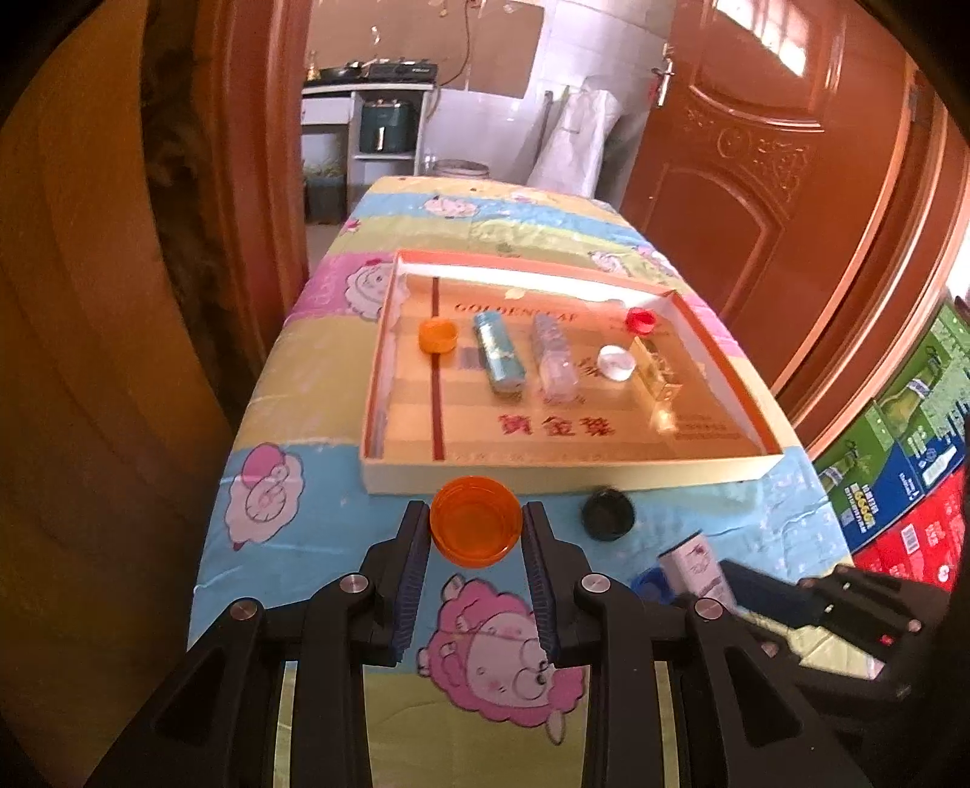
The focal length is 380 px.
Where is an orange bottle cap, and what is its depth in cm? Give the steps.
Pixel: (476, 515)
Edges: (475, 476), (475, 568)
Apparent span = 568 - 476 = 92 px
Actual span ~ 3.1 cm
Distance = focal length * actual span / apparent span = 380 * 3.1 / 92 = 12.8 cm
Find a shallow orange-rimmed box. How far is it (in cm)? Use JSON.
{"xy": [436, 425], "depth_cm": 21.8}
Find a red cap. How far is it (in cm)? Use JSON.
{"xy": [641, 321], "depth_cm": 35.0}
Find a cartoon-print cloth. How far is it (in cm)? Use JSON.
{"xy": [476, 707], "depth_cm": 13.0}
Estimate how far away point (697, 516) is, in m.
0.212
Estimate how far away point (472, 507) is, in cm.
12.0
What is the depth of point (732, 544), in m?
0.200
